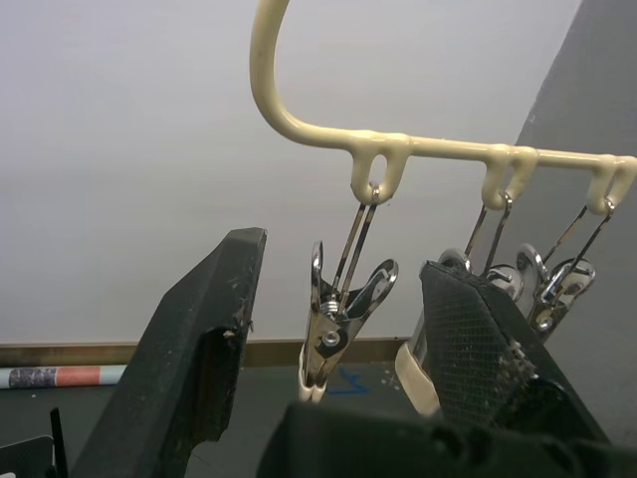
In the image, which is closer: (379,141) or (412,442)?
(412,442)

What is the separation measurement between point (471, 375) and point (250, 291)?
0.150 feet

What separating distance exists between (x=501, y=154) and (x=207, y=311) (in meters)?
0.162

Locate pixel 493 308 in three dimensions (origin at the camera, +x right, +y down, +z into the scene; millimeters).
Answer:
(34, 13, 76)

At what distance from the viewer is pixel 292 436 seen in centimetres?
5.1

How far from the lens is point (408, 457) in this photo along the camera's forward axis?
0.050 metres

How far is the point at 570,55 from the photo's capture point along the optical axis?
2.663 ft

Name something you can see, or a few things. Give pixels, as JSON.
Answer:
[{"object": "end clip", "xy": [338, 324]}]

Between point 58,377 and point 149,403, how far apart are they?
108.6 cm

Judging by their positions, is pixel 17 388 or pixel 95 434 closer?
pixel 95 434

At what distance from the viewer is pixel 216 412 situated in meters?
0.071

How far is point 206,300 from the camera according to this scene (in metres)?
0.069

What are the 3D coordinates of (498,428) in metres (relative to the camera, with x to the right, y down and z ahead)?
(0.031, 0.032, 0.066)

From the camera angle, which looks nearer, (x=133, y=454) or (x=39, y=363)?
(x=133, y=454)

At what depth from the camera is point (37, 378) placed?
0.915m

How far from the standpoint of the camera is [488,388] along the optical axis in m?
0.070

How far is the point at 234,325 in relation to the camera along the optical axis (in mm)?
65
